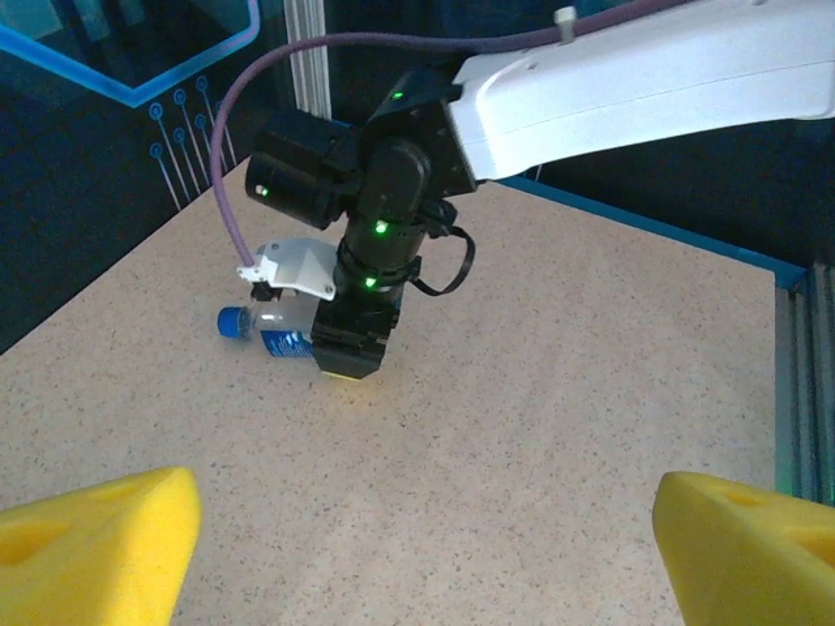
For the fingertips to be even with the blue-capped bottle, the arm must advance 13 inches.
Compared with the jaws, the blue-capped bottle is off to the left.
